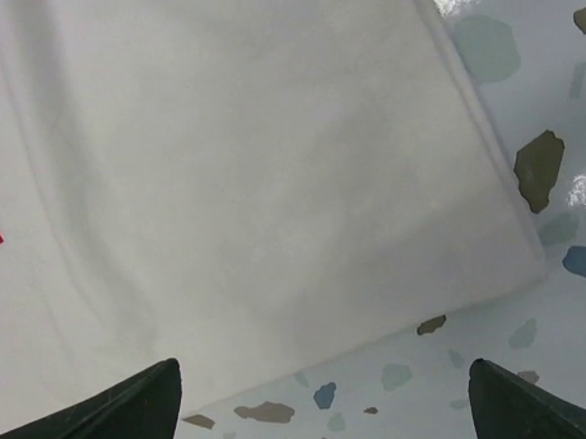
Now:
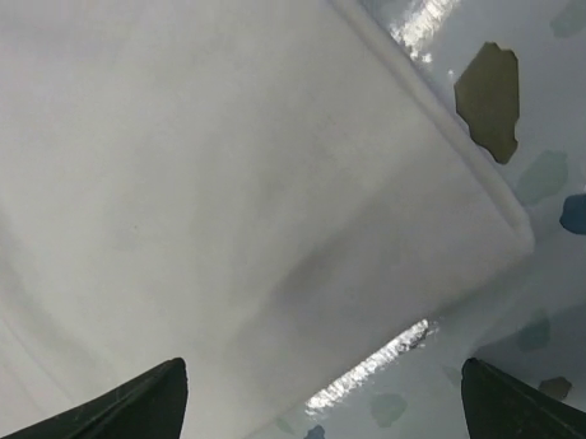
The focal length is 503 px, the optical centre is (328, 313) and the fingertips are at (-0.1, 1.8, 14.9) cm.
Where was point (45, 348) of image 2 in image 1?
[87, 276]
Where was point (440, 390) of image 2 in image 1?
[442, 367]
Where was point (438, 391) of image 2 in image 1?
[441, 368]
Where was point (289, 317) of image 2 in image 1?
[338, 293]
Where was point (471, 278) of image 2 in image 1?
[491, 288]
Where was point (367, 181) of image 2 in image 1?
[436, 202]
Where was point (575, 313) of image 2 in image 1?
[555, 327]
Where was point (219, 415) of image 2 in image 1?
[245, 363]
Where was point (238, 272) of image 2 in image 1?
[306, 250]
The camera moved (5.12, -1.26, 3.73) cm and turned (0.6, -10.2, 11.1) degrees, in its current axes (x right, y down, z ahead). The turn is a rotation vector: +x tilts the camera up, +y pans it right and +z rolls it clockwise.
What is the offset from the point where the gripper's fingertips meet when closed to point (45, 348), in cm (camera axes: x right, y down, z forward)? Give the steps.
In image 1: (87, 276)
Lens distortion: small
With the camera's turn undone = (87, 276) rotated by (-0.6, 10.2, -11.1) degrees = (187, 319)
Shift in x = 187 - 45 = 142 px
Pixels from centre = 187 - 328 = -141 px
Depth = (focal length * move right - pixels from centre * move ahead) / shift = (503 * 5.12 - (-141) * 3.73) / 142 = (2575.36 - (-525.93)) / 142 = 3101.29 / 142 = 21.8 cm
Right of the camera ~ -12.4 cm
Down from the camera ~ 1.5 cm
Offset = (right, down, depth) - fingertips = (-12.4, 1.5, 21.8) - (-0.1, 1.8, 14.9) = (-12.3, -0.3, 6.9) cm
Between the fingers? no
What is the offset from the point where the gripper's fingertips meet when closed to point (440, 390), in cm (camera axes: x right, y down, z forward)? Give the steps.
In image 1: (442, 367)
Lens distortion: small
With the camera's turn undone = (442, 367) rotated by (-0.6, 10.2, -11.1) degrees = (550, 342)
Shift in x = 550 - 440 = 110 px
Pixels from centre = 550 - 328 = 222 px
Depth = (focal length * move right - pixels from centre * move ahead) / shift = (503 * 5.12 - 222 * 3.73) / 110 = (2575.36 - 828.06) / 110 = 1747.3 / 110 = 15.9 cm
Right of the camera = (x - centre x) * depth / focal length = (440 - 328) * 15.9 / 503 = 3.5 cm
Down from the camera = (y - centre y) * depth / focal length = (390 - 313) * 15.9 / 503 = 2.4 cm
Offset = (right, down, depth) - fingertips = (3.5, 2.4, 15.9) - (-0.1, 1.8, 14.9) = (3.6, 0.6, 1.0) cm
Between the fingers? maybe
